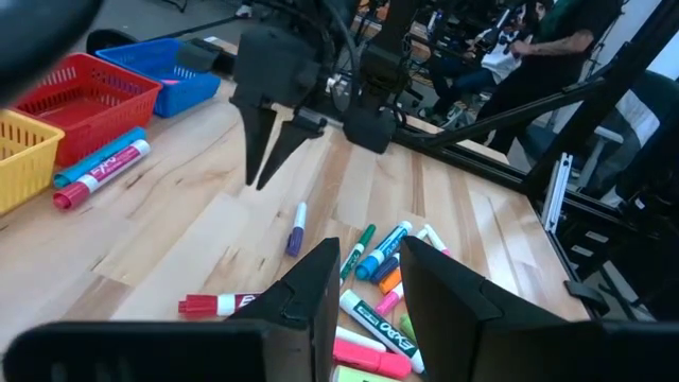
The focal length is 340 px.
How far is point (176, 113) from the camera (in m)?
0.49
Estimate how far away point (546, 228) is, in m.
0.60
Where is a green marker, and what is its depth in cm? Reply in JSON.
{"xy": [350, 263], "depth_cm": 36.3}
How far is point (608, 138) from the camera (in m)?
2.10
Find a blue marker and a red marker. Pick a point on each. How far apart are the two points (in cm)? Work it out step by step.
Blue marker: at (385, 248), depth ≈ 39.2 cm
Red marker: at (74, 194), depth ≈ 30.8 cm
Gap in the image plane ≈ 29.8 cm
Depth gap = 39.2 - 30.8 = 8.4 cm
Total distance = √(gap in the image plane² + depth gap²) = √(29.8² + 8.4²) = 31.0 cm
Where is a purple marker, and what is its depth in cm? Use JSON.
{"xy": [295, 237], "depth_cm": 36.7}
